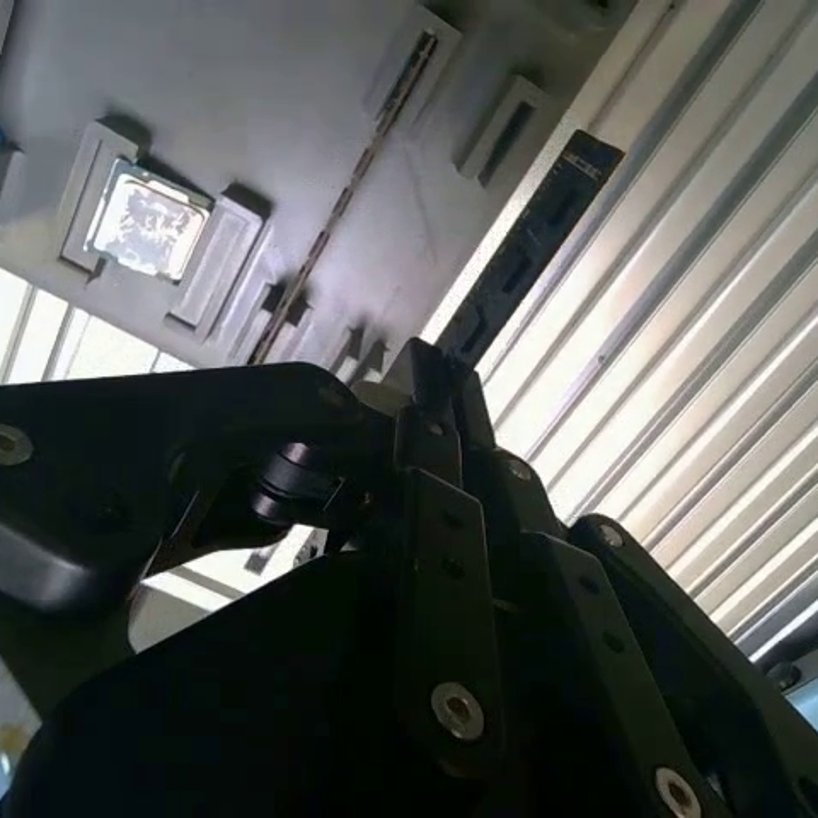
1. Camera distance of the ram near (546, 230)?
around 0.137 meters
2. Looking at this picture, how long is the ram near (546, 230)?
around 0.055 meters
